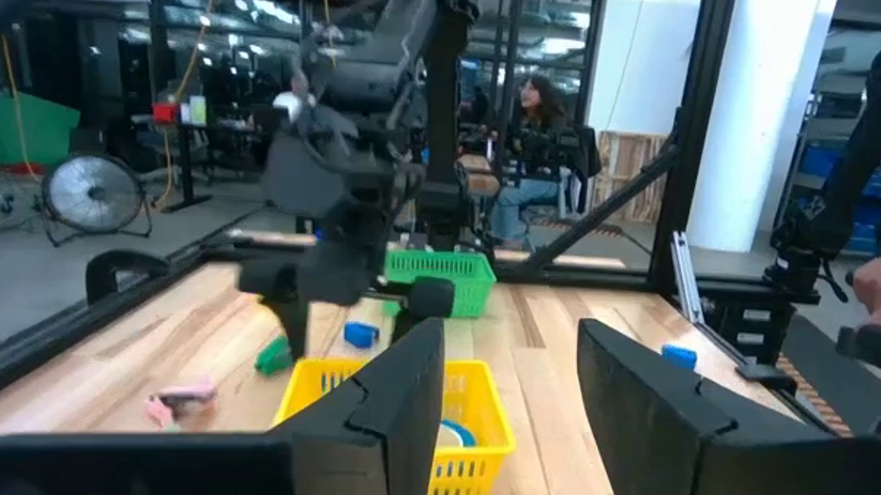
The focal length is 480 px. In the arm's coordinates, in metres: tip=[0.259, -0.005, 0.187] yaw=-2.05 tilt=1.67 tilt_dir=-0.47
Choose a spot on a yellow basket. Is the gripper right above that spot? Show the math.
Yellow basket: at (465, 467)
Spot straight below the gripper: below the image
Error right in the image ≈ -0.001 m
Error up in the image ≈ 0.153 m
Image right, in the arm's axes = (cos(yaw), sin(yaw)) = (cos(-2.05), sin(-2.05)) = (-0.461, -0.887)
Image up, in the arm's axes = (-sin(yaw), cos(yaw)) = (0.887, -0.461)
Move = error right × image right + error up × image up = -0.001 × (-0.461, -0.887) + 0.153 × (0.887, -0.461) = (0.136, -0.070) m
Target = tip + move = (0.259, -0.005) + (0.136, -0.070) = (0.395, -0.075) m
Length of the move = √(0.136² + (-0.070)²) = 0.153 m
Lined up (within 0.02 m)? 0.153 ≥ 0.02, so no
